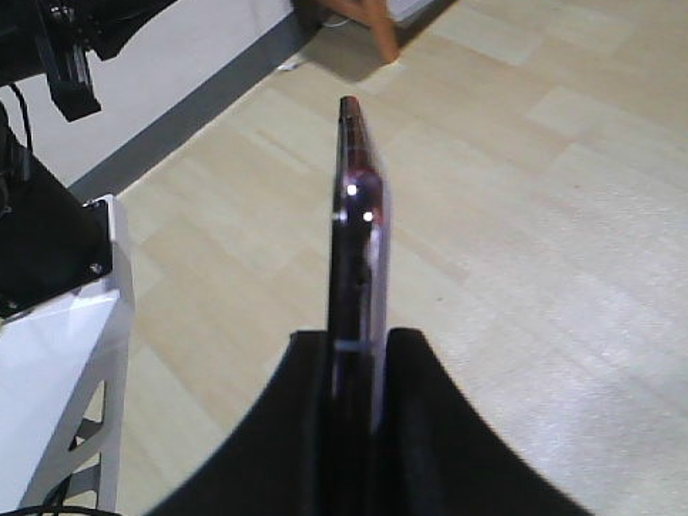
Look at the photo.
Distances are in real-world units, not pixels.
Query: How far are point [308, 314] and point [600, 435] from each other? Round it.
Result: Approximately 56 cm.
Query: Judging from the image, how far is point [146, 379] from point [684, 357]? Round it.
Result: Approximately 97 cm.
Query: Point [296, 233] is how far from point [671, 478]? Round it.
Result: Approximately 83 cm.
